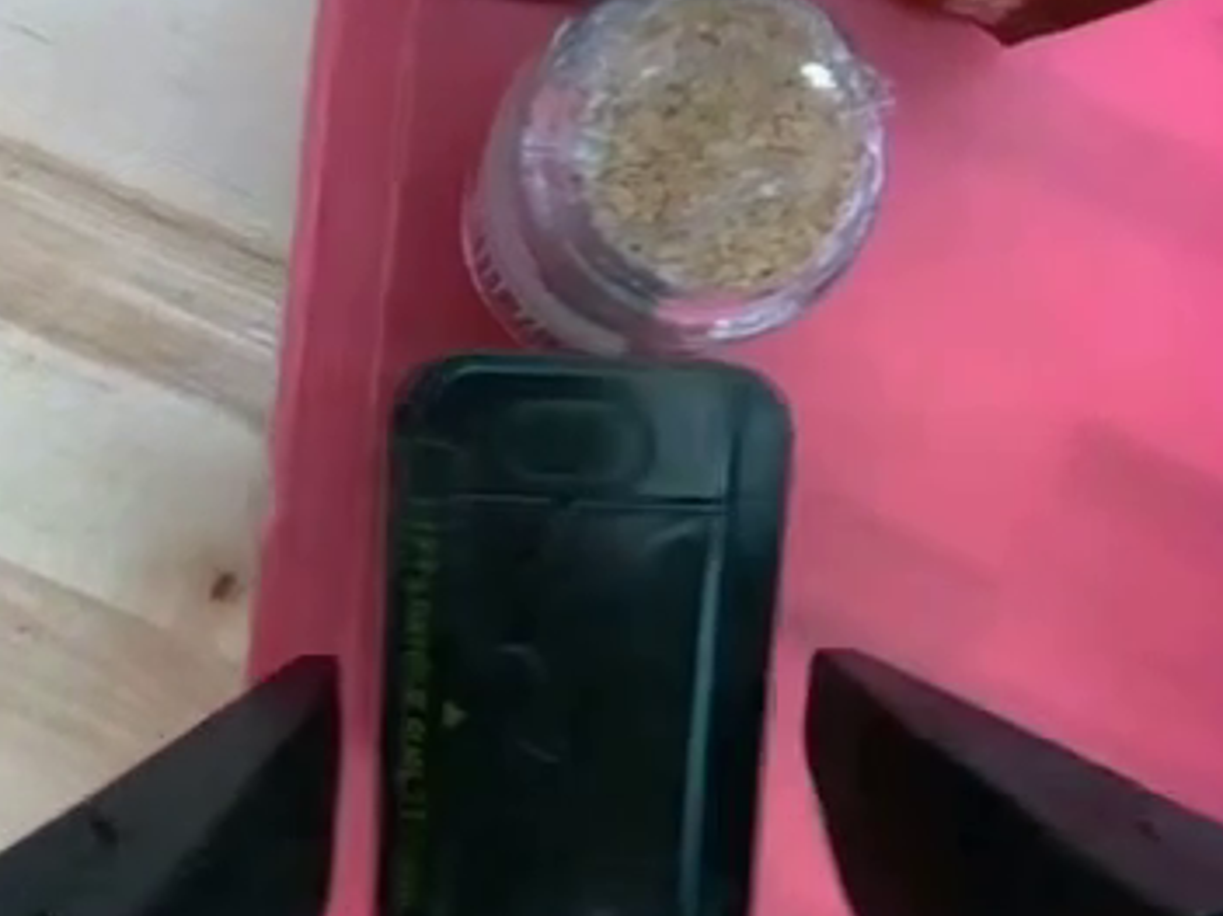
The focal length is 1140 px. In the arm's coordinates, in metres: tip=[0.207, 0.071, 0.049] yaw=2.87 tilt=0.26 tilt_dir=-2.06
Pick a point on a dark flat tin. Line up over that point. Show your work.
Dark flat tin: at (583, 705)
Going straight down, the gripper lands at: (603, 716)
Offset right in the picture ≈ -0.005 m
Offset up in the picture ≈ 0.008 m
Picture right, in the arm's axes = (cos(yaw), sin(yaw)) = (cos(2.87), sin(2.87)) = (-0.963, 0.268)
Picture up, in the arm's axes = (-sin(yaw), cos(yaw)) = (-0.268, -0.963)
Move = offset right × picture right + offset up × picture up = -0.005 × (-0.963, 0.268) + 0.008 × (-0.268, -0.963) = (0.003, -0.009) m
Goal = tip + move = (0.207, 0.071) + (0.003, -0.009) = (0.210, 0.062) m
Length of the move = √(0.003² + (-0.009)²) = 0.009 m
Already lined up (within 0.02 m)? 0.009 < 0.02, so yes
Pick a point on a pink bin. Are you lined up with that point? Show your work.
Pink bin: at (1196, 499)
Going straight down, the gripper lands at: (603, 716)
Offset right in the picture ≈ 0.105 m
Offset up in the picture ≈ 0.016 m
Picture right, in the arm's axes = (cos(yaw), sin(yaw)) = (cos(2.87), sin(2.87)) = (-0.963, 0.268)
Picture up, in the arm's axes = (-sin(yaw), cos(yaw)) = (-0.268, -0.963)
Move = offset right × picture right + offset up × picture up = 0.105 × (-0.963, 0.268) + 0.016 × (-0.268, -0.963) = (-0.105, 0.013) m
Goal = tip + move = (0.207, 0.071) + (-0.105, 0.013) = (0.102, 0.084) m
Length of the move = √((-0.105)² + 0.013²) = 0.106 m
Lined up (within 0.02 m)? 0.106 ≥ 0.02, so no
